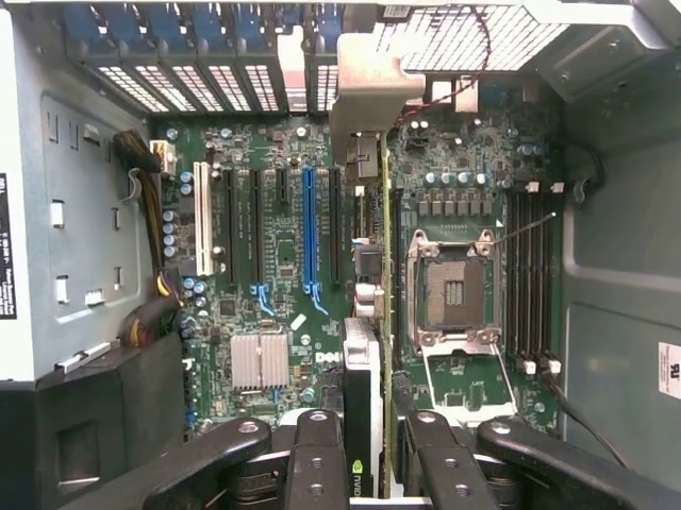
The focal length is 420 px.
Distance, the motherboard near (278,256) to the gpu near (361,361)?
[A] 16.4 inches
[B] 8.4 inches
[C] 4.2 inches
B
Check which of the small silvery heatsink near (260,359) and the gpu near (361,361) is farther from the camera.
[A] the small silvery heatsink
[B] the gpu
A
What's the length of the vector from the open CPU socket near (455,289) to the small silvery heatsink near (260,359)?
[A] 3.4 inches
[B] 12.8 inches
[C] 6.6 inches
C
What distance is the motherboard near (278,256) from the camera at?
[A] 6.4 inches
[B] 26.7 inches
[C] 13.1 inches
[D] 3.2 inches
C
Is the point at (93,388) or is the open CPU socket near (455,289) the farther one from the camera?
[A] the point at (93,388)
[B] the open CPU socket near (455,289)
B
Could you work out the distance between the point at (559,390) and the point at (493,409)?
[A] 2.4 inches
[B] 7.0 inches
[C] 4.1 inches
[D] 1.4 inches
A
